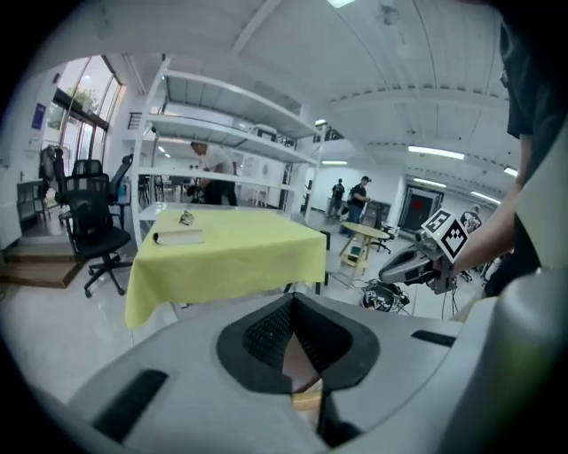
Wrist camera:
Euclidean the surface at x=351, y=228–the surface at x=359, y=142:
3.0 m
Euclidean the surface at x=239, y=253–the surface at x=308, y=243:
0.4 m
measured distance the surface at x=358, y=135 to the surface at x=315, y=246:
3.7 m
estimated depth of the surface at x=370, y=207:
4.3 m
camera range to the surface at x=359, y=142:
3.0 m
